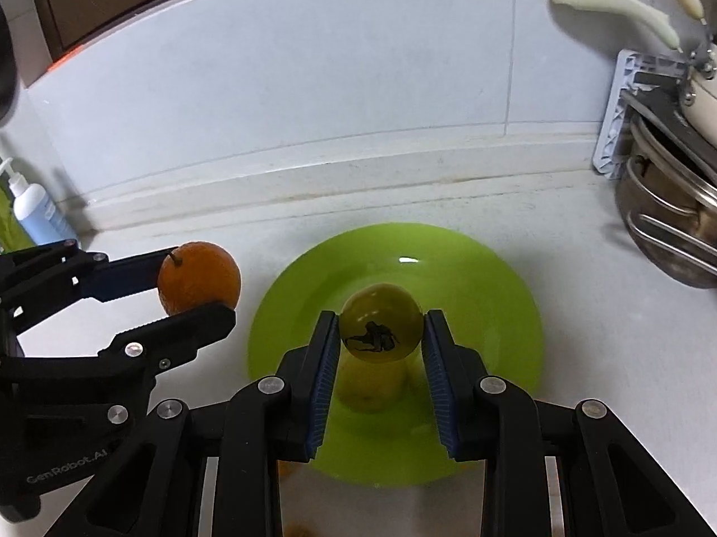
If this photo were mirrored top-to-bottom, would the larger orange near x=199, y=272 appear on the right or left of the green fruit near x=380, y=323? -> Left.
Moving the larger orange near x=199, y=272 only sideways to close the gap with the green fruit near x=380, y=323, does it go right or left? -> Right.
